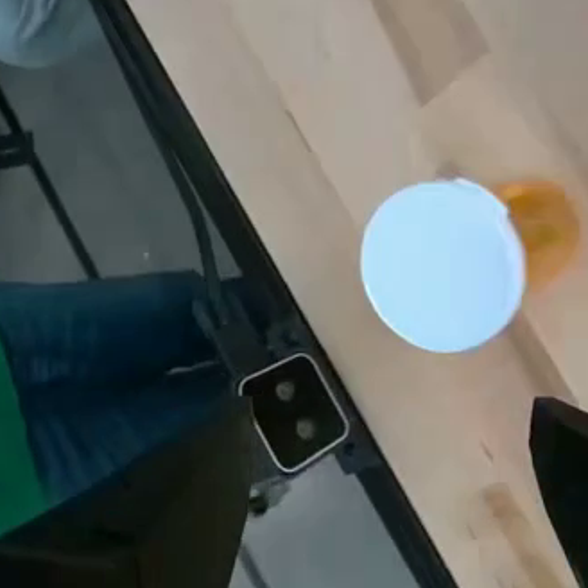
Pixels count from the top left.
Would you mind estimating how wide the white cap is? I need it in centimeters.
4.4
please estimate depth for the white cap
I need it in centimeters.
15.0
